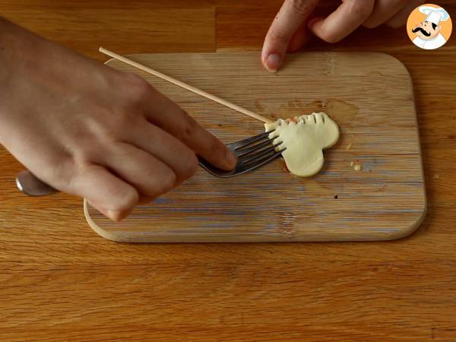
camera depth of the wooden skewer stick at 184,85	616 mm.
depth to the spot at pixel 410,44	653 mm.
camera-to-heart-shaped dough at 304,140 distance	593 mm.
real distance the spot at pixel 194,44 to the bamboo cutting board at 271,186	137 mm.
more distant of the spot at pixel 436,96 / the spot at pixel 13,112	The spot at pixel 436,96.
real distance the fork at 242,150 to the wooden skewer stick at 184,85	68 mm.
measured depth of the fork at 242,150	591 mm.
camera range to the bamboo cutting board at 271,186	586 mm.
